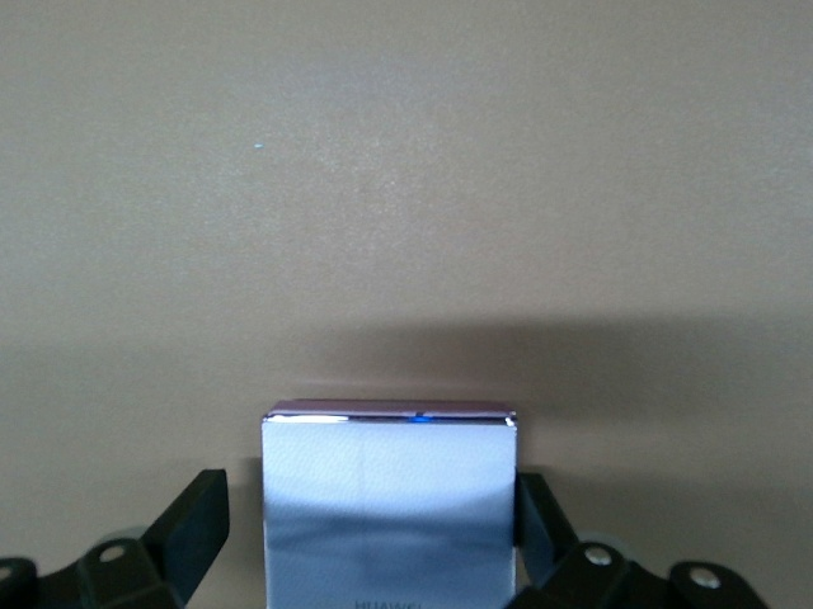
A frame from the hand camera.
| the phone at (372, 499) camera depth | 0.137 metres |
